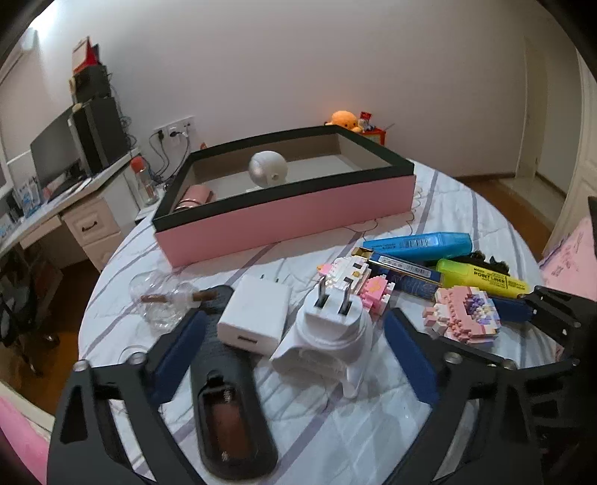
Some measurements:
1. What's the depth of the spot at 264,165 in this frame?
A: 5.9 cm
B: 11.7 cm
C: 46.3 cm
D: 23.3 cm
D
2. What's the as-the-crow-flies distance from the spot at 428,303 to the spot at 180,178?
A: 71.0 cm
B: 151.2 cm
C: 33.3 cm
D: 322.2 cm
C
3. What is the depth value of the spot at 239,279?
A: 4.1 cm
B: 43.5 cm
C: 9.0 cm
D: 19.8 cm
D
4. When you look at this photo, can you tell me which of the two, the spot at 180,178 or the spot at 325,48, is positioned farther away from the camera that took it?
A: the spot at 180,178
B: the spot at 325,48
B
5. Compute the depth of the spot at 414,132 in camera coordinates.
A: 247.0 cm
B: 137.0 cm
B
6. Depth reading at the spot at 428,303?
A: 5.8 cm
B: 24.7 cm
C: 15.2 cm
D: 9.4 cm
C
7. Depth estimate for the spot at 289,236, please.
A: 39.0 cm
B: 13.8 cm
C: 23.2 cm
C
